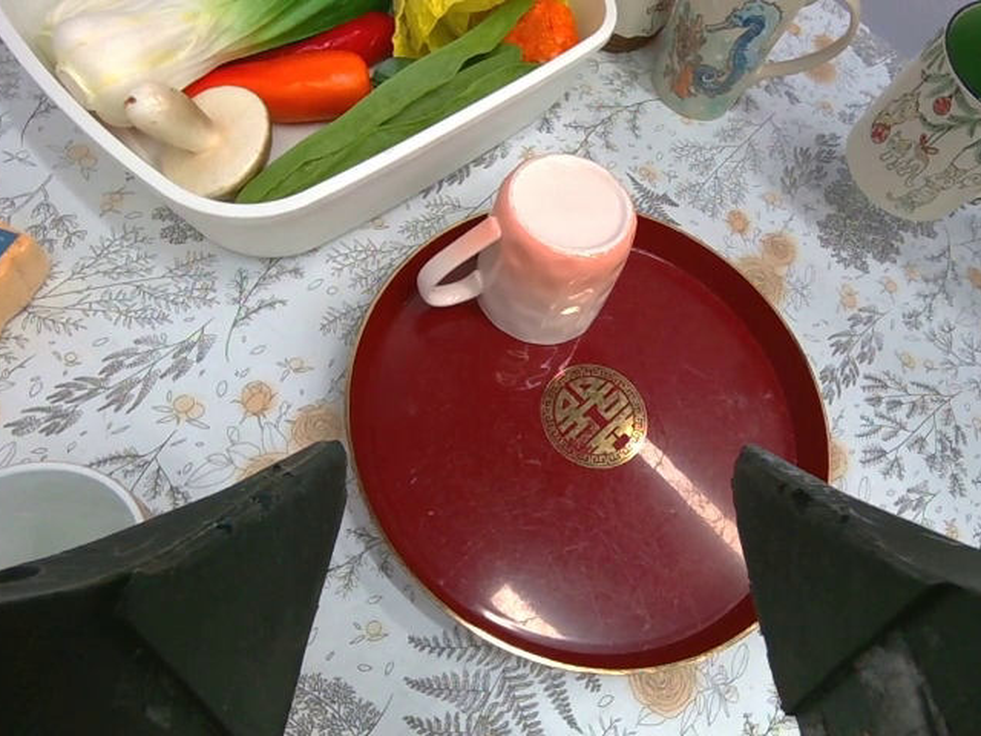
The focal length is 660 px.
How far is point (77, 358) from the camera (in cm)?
36.5
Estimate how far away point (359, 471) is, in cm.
34.8
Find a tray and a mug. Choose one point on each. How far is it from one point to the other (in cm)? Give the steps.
Tray: pixel (566, 540), depth ≈ 38.0 cm
Mug: pixel (547, 244), depth ≈ 35.5 cm
Difference in the image plane ≈ 16.6 cm
Depth difference = 38.0 - 35.5 = 2.5 cm
Total distance = √(difference in the image plane² + depth difference²) = √(16.6² + 2.5²) = 16.8 cm
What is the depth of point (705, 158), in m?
0.545
